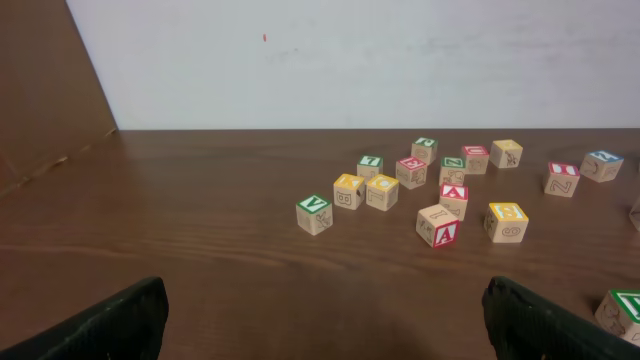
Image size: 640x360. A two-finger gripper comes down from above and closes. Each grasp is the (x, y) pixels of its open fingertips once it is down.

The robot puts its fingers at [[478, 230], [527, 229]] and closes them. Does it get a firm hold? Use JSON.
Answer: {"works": true}

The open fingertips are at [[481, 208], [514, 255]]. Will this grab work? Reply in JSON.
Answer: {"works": true}

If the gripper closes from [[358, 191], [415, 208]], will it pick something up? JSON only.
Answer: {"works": false, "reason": "blocked"}

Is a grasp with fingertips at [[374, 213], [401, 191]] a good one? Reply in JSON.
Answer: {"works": true}

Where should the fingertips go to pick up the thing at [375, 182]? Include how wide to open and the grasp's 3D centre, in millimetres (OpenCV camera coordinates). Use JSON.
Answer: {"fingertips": [[374, 212], [400, 191]], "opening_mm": 56, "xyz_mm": [80, 26, 398]}

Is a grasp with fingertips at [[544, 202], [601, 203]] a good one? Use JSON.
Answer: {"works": false, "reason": "misses"}

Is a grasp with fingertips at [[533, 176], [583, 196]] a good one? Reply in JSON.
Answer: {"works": true}

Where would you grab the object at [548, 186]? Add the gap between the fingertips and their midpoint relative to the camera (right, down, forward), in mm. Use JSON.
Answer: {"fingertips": [[533, 180], [583, 190]], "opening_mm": 53, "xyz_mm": [295, 6, 404]}

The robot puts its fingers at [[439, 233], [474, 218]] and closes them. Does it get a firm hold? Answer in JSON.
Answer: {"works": false, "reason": "finger_hits_object"}

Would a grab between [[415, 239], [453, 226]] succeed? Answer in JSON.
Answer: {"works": true}

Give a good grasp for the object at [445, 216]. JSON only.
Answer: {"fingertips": [[408, 222], [467, 239]]}

